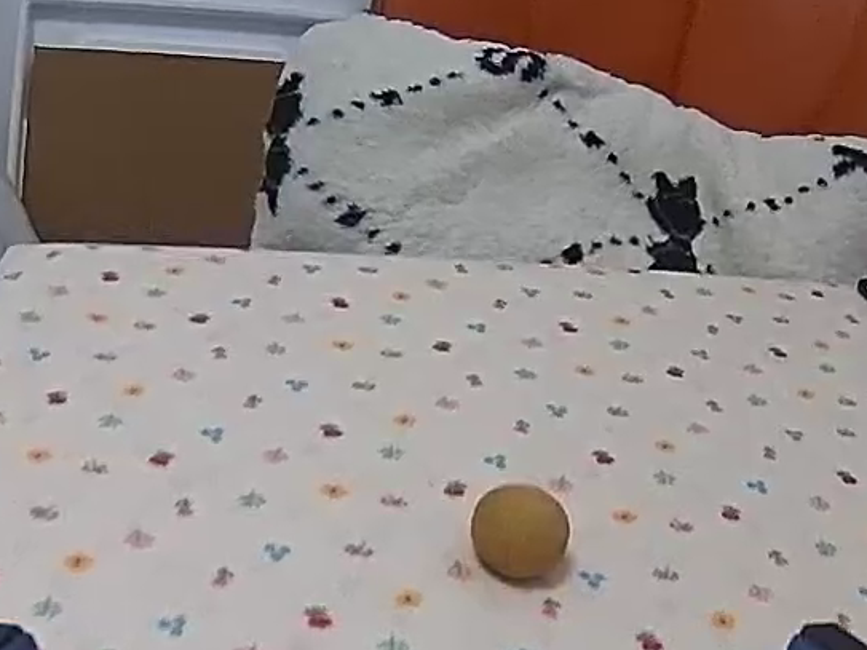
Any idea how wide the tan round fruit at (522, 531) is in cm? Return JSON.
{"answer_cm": 2.7}
